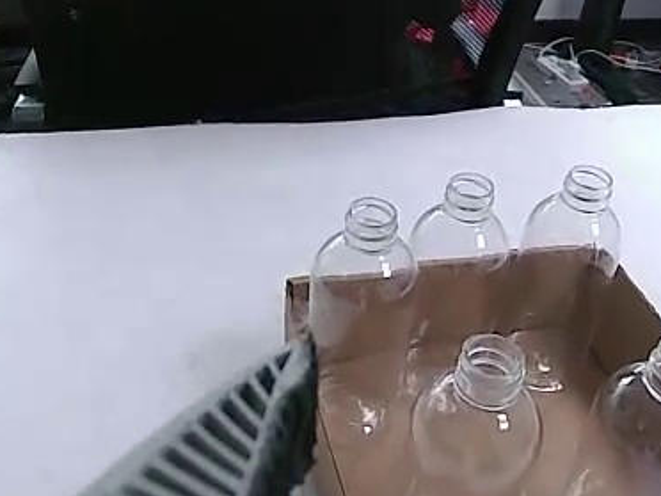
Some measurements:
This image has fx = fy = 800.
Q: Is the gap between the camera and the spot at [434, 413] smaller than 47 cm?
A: Yes
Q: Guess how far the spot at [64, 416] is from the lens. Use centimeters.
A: 36.5 cm
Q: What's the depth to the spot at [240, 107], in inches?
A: 29.5 in
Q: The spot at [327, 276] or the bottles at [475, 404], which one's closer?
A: The bottles at [475, 404]
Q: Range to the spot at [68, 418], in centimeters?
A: 36.5 cm
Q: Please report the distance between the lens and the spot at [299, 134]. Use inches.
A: 21.8 in
